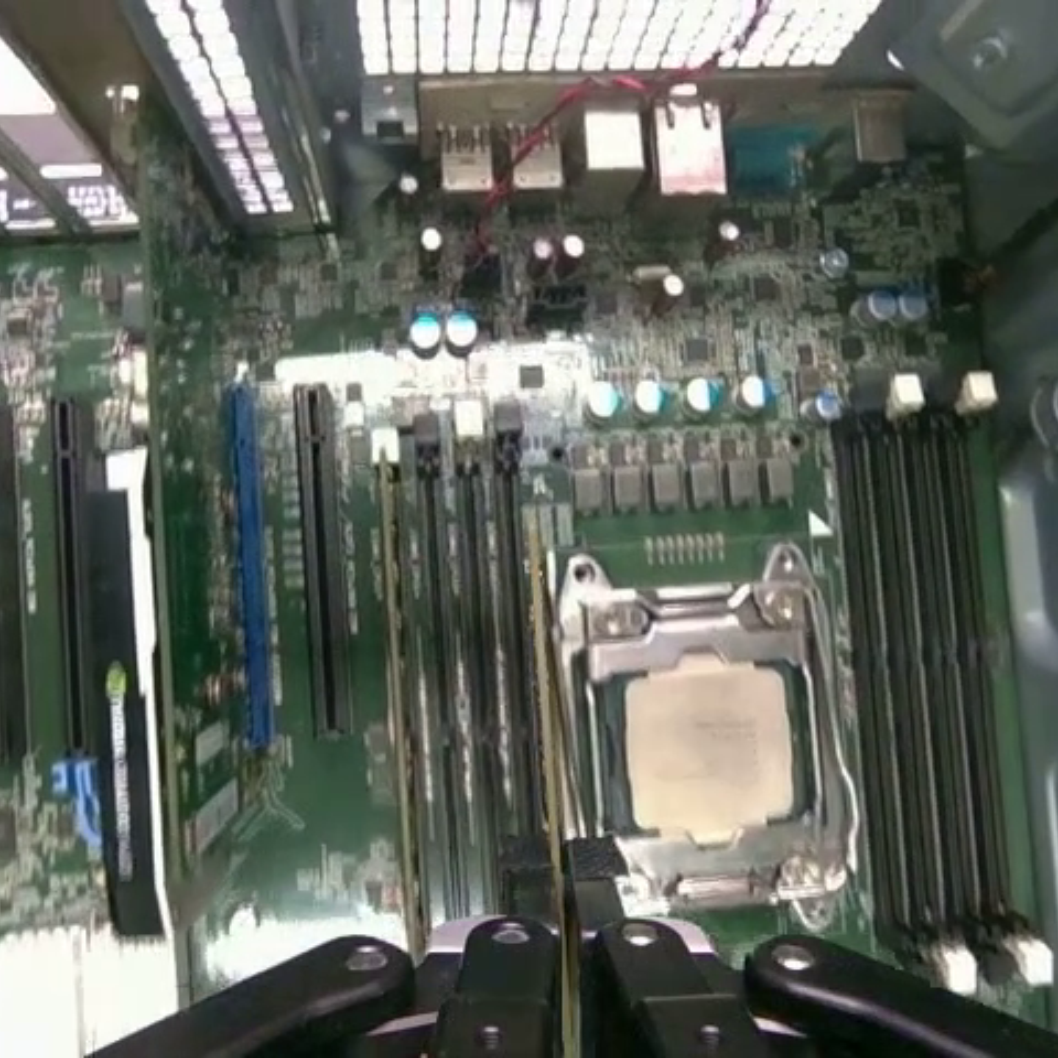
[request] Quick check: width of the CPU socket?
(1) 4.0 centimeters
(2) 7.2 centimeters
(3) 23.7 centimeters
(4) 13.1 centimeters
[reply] (2) 7.2 centimeters
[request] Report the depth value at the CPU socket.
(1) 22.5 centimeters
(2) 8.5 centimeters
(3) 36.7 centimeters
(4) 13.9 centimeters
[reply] (1) 22.5 centimeters
